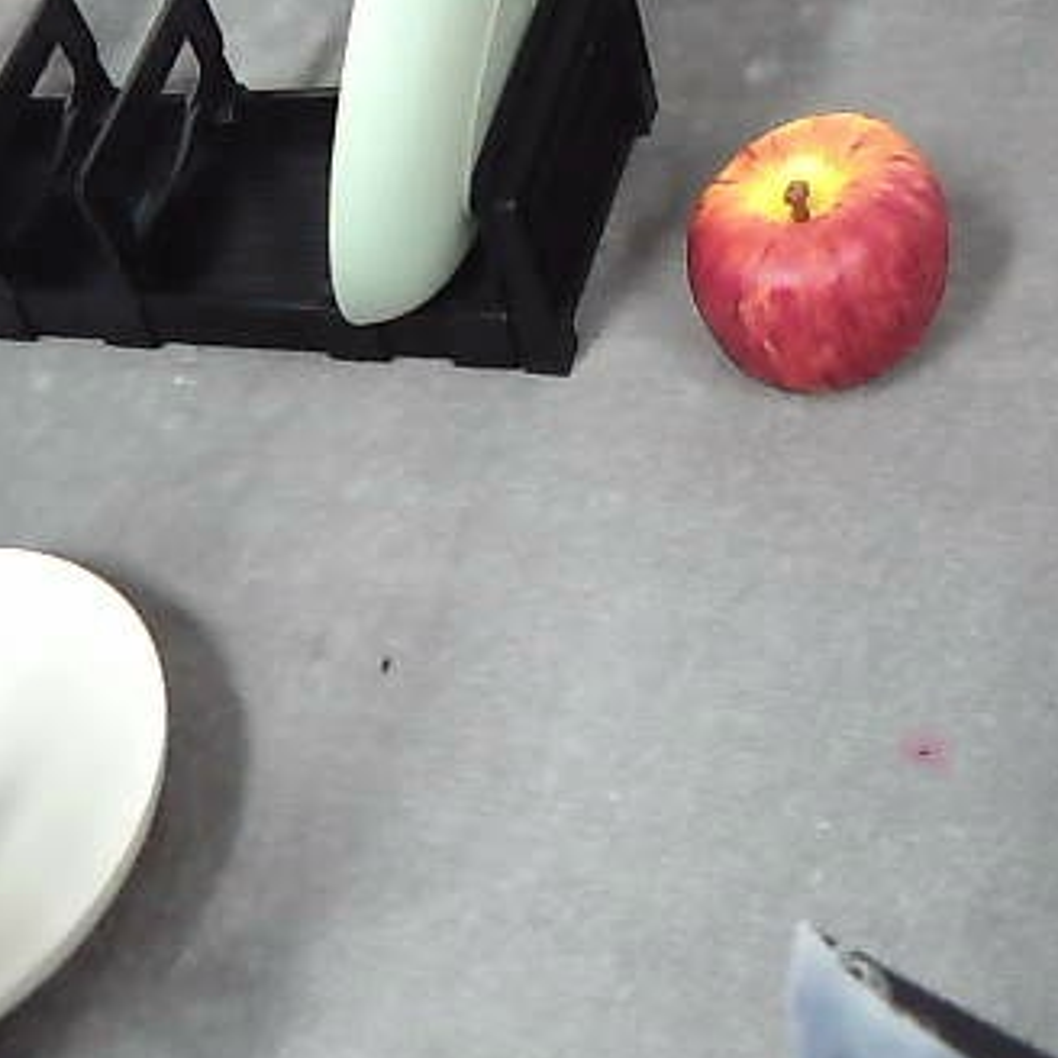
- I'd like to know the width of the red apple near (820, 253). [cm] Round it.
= 7
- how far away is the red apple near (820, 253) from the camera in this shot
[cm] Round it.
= 40
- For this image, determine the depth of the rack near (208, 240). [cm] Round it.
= 56
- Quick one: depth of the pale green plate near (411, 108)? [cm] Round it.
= 37
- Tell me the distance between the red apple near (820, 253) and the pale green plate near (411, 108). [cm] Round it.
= 12
